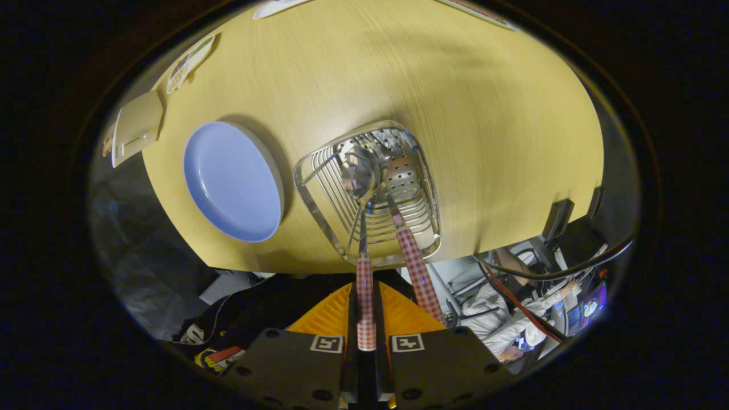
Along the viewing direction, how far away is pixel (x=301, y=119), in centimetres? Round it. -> Approximately 18 centimetres
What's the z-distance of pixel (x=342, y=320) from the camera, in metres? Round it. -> Approximately 0.09 metres
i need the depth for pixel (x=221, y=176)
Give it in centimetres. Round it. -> Approximately 23 centimetres
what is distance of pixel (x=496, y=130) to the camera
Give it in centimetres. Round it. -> Approximately 16 centimetres
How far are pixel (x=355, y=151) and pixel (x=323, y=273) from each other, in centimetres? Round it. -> Approximately 26 centimetres
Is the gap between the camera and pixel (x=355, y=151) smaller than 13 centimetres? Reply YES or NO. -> NO
